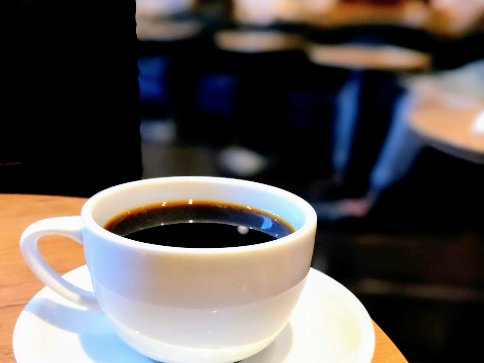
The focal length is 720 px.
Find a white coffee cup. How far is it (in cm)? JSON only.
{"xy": [181, 278], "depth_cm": 27.6}
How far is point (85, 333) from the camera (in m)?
0.335
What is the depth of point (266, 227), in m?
0.341
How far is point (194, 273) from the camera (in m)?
0.275
